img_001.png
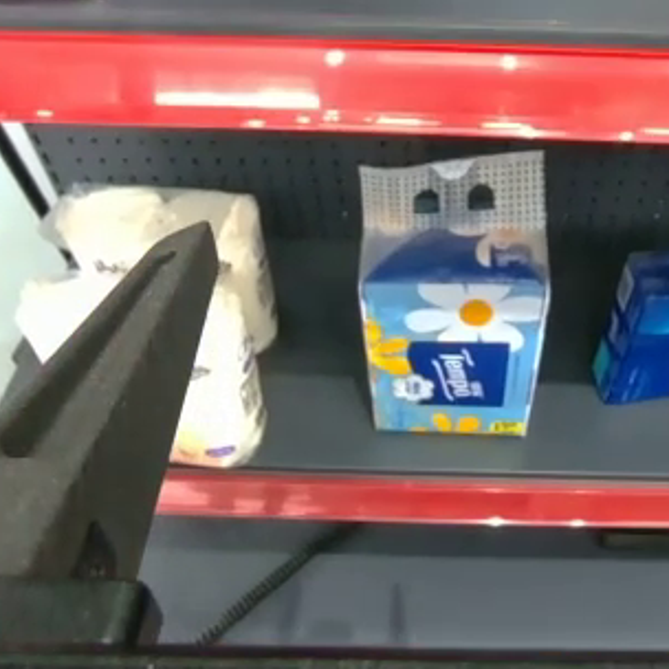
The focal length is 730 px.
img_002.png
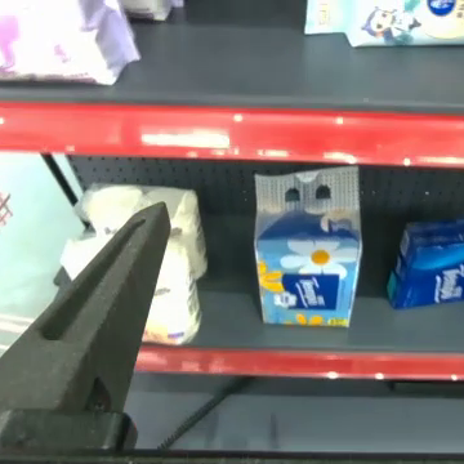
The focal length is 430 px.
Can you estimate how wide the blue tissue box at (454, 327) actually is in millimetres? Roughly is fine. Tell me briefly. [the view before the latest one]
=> Best guess: 131 mm.
